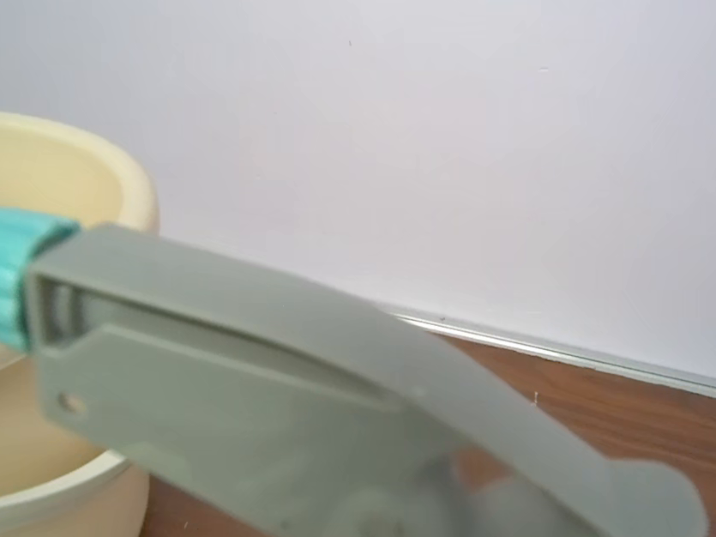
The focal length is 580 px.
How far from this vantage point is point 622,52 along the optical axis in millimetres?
417

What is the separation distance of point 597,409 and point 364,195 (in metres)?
0.26

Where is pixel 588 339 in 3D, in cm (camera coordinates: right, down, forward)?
(20.5, 6.0, 50.2)

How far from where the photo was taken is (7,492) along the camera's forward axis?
0.20m

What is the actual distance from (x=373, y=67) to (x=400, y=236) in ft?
0.42

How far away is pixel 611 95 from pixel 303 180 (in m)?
0.25

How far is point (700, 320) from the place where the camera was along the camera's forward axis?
0.47 m

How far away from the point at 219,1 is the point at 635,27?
11.94 inches

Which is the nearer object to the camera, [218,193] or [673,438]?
[673,438]

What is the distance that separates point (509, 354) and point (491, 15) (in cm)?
25.6

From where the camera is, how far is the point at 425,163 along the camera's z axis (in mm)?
482

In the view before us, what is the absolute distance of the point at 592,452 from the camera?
7.3cm

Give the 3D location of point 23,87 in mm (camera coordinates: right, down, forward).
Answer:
(-296, -147, 544)

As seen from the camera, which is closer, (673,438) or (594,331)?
(673,438)

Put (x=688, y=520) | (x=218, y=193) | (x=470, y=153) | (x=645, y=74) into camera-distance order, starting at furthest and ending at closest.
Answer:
(x=218, y=193) → (x=470, y=153) → (x=645, y=74) → (x=688, y=520)

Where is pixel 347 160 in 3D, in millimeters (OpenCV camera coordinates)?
(-7, -81, 498)

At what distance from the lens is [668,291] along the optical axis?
47.1 cm

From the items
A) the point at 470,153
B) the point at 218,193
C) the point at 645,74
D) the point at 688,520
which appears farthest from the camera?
the point at 218,193

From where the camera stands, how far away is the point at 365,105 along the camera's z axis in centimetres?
47.6

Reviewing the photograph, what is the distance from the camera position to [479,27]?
1.420 ft

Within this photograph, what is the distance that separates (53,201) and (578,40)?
35.0cm

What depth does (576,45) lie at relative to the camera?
1.383 ft
